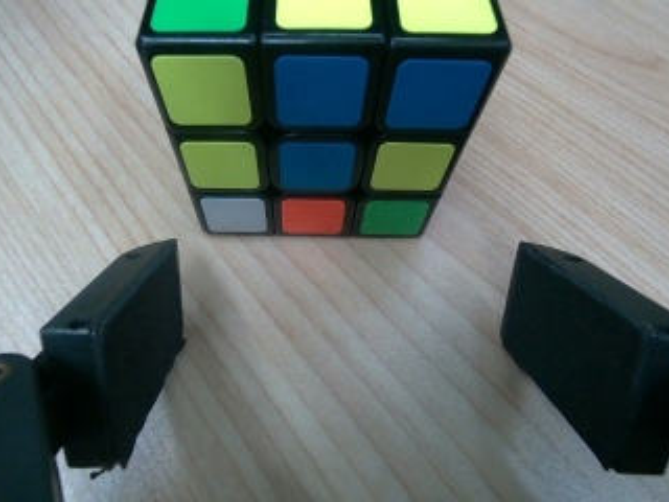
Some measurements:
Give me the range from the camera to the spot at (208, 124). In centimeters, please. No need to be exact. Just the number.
8
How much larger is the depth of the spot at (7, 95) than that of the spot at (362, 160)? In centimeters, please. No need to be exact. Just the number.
4
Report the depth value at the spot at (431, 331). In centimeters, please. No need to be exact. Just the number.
11
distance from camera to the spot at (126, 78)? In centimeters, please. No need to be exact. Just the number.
14
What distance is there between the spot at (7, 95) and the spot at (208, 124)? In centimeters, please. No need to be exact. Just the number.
10
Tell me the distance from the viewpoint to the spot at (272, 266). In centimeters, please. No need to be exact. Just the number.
11
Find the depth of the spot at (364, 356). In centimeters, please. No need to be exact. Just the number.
10
